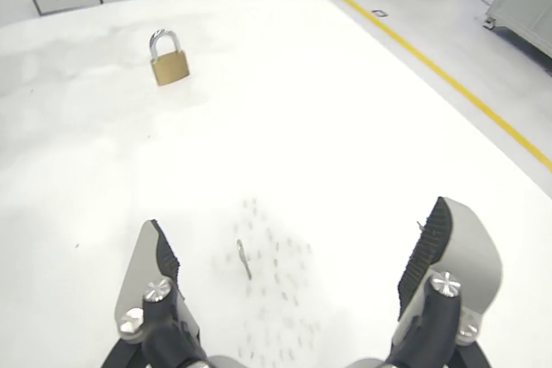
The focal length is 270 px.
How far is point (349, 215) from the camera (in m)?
0.274
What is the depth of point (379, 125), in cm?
35.7
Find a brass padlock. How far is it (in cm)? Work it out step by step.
Position in the image: (172, 66)
Opposite edges: (150, 61), (182, 50)
Apparent span = sqrt((182 - 150)**2 + (61 - 50)**2) = 34 px
Actual span ~ 4.3 cm
Distance from the camera = focal length * actual span / apparent span = 270 * 4.3 / 34 = 34.1 cm
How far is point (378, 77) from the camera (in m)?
0.422
